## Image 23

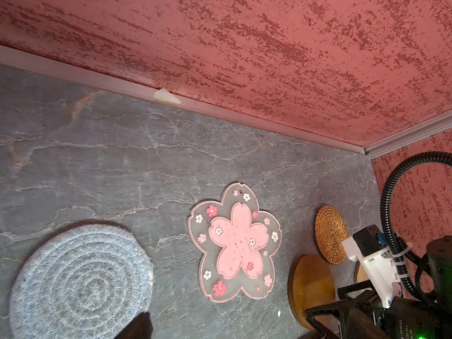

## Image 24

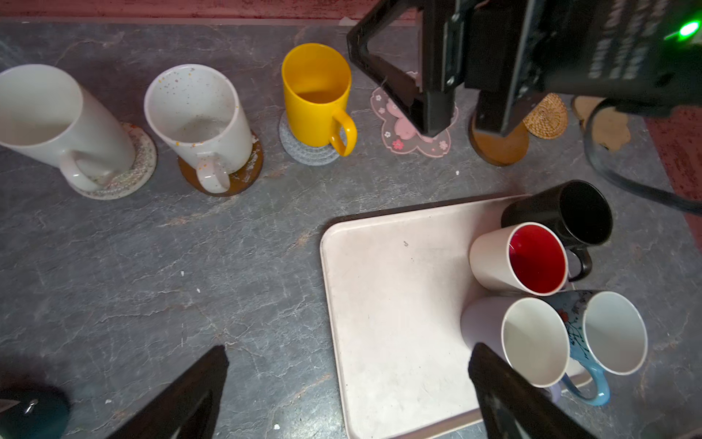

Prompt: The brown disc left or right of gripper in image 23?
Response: right

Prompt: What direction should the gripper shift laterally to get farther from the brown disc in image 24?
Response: left

